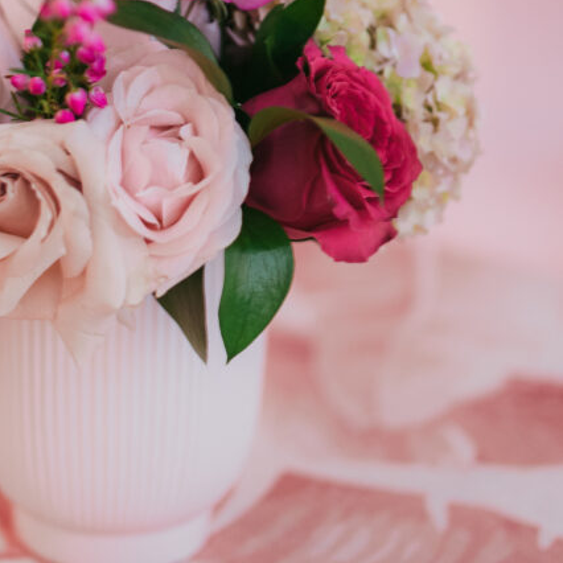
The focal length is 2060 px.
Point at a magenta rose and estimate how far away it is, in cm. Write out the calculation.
Position in the image: (323, 168)
Edge pixels: (315, 42), (344, 259)
Apparent size = √((344 - 315)² + (259 - 42)²) = 219 px
True size ≈ 7.2 cm
Depth = focal length × true size / apparent size = 2060 × 7.2 / 219 = 67.7 cm
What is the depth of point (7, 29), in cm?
70.5
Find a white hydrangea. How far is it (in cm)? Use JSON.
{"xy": [386, 45], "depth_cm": 70.9}
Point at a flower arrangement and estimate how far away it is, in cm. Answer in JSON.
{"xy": [116, 82], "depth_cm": 67.7}
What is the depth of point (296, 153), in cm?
68.5
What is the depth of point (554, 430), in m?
0.88
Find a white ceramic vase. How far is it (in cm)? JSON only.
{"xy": [111, 432], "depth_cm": 74.6}
